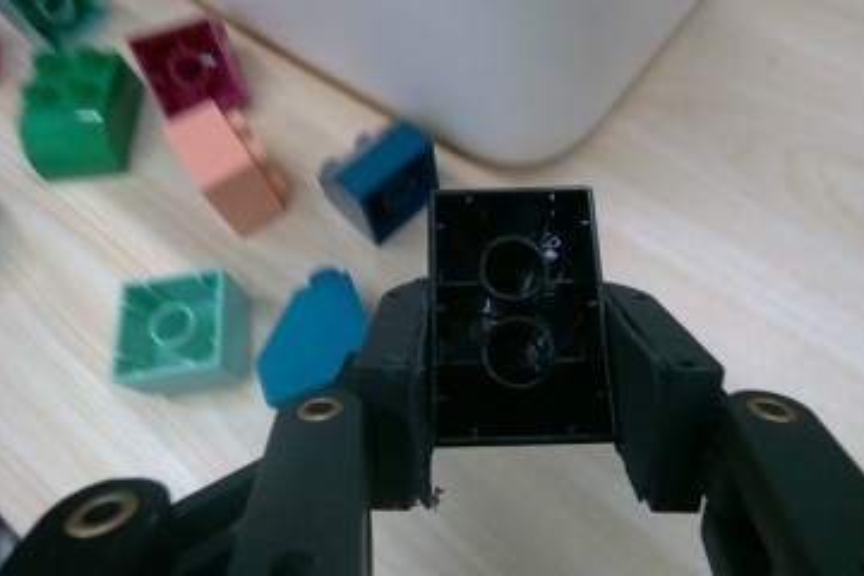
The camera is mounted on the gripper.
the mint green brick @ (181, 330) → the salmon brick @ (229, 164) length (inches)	2.1
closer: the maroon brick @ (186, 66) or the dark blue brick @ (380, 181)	dark blue brick
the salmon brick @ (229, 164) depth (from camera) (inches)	6.5
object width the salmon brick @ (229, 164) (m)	0.023
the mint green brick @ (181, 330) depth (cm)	16.2
